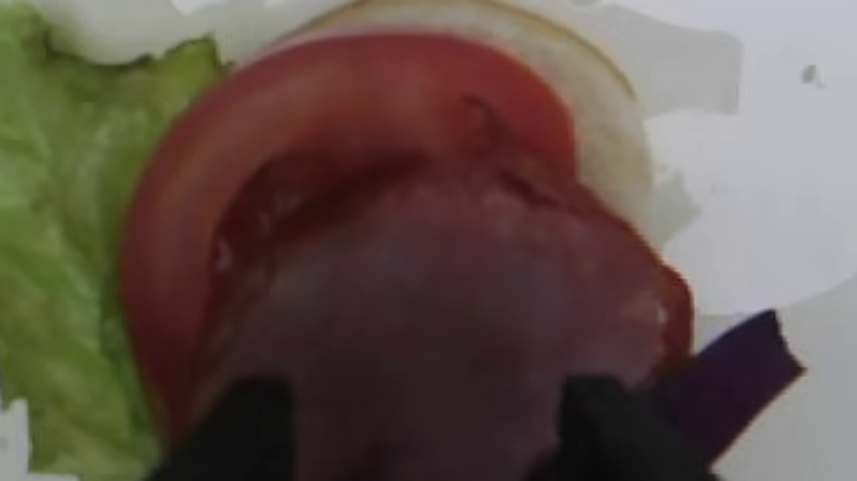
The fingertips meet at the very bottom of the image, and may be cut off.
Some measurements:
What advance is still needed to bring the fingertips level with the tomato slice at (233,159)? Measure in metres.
0.03 m
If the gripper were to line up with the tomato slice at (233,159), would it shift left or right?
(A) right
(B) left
(B)
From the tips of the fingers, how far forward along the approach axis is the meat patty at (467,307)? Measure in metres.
0.02 m
